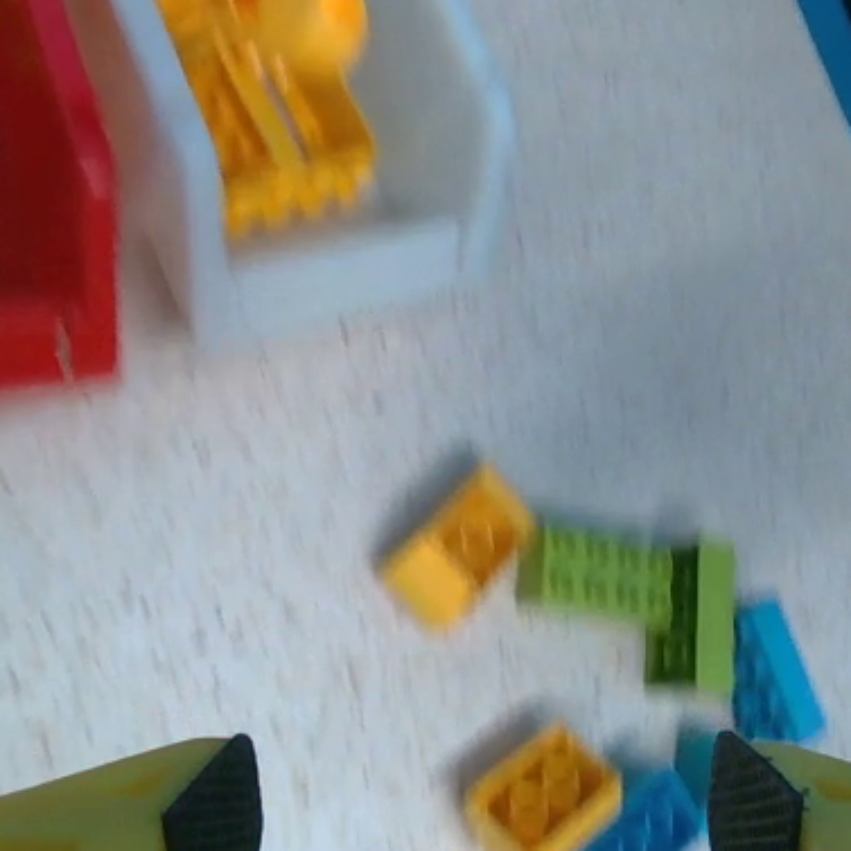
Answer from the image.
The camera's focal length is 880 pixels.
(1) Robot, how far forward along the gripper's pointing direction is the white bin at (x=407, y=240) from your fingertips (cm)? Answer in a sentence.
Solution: To be level with the white bin at (x=407, y=240), the gripper must still advance 24.3 cm.
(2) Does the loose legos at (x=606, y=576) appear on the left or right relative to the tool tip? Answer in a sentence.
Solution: The lateral correction needed for the loose legos at (x=606, y=576) is to the right.
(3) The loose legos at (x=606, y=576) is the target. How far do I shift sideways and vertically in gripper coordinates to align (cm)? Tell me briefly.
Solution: It's 4.6 cm right and 12.3 cm down.
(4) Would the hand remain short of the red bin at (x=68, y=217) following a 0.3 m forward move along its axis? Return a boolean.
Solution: false
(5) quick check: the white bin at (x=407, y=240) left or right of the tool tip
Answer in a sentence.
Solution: Relative to the end effector, the white bin at (x=407, y=240) falls on the left.
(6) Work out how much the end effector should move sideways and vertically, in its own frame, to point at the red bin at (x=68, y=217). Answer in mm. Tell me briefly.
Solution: The gripper should go 114 mm left and 25 mm up.
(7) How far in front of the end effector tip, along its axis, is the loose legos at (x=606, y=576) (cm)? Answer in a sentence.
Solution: Along where the gripper points, the separation between its tips and the loose legos at (x=606, y=576) is 22.1 cm.
